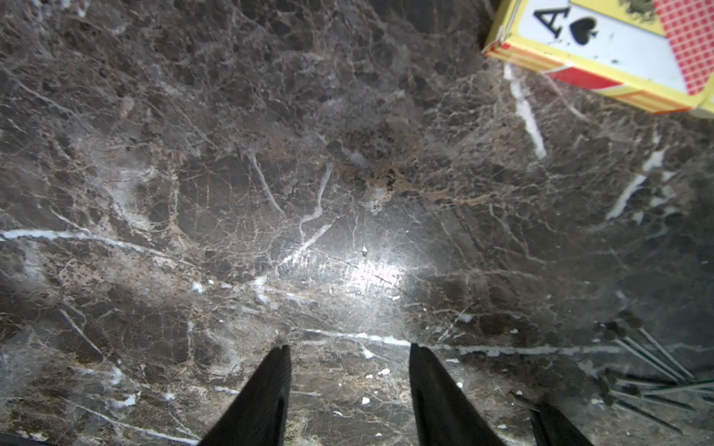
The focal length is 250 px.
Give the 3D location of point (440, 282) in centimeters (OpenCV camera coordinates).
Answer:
(5.7, 3.9, 15.8)

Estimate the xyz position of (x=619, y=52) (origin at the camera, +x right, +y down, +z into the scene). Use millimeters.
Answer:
(109, -62, 102)

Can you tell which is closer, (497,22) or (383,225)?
(497,22)

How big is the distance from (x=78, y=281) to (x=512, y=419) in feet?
1.07

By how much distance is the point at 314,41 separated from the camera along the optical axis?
0.401 feet

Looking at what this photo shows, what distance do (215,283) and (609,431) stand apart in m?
0.31

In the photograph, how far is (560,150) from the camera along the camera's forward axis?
0.13 meters

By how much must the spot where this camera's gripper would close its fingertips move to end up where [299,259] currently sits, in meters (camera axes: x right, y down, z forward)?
(-0.032, -0.025, 0.063)

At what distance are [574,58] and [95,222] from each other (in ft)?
0.87

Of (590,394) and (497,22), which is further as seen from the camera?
(590,394)

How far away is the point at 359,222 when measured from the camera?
0.15 meters

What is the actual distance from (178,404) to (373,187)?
8.92 inches

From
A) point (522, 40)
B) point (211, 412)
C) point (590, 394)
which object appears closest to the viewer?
point (522, 40)

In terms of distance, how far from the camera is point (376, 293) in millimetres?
162

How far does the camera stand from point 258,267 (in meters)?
0.16

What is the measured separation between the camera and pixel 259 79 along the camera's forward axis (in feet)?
0.42

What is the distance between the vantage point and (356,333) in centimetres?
17.3

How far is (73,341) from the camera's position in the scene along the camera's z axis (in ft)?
0.61

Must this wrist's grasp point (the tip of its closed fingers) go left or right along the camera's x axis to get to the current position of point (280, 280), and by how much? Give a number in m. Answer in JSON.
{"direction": "left", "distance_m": 0.046}

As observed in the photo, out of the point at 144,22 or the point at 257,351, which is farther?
the point at 257,351

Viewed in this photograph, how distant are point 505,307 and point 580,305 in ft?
0.15

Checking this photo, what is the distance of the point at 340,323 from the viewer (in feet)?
0.56

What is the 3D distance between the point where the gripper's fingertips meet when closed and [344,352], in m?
0.09

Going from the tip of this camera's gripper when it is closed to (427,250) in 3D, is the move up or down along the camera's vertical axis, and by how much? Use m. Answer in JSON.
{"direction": "up", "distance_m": 0.031}

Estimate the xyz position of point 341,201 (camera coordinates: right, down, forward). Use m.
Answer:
(-0.005, -0.008, 0.146)

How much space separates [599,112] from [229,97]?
0.19m

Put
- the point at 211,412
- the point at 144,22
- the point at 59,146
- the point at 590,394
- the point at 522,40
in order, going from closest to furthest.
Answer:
the point at 522,40 → the point at 144,22 → the point at 59,146 → the point at 590,394 → the point at 211,412
